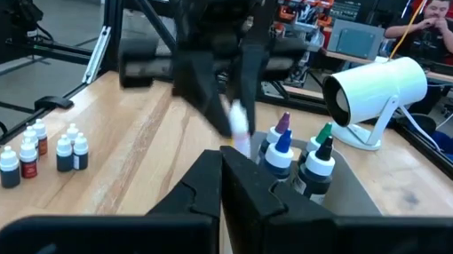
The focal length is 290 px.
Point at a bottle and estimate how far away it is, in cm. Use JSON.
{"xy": [313, 179], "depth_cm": 30.6}
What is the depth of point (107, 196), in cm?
33.8
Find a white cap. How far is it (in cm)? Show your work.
Position in the image: (9, 160)
Endpoints: (8, 146), (8, 170)
Size in the image = 170 - 146 = 24 px
Actual size ~ 2.7 cm
Depth = focal length * actual size / size in the image = 290 * 2.7 / 24 = 32.6 cm
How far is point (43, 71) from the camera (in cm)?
277.1
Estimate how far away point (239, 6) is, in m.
0.249
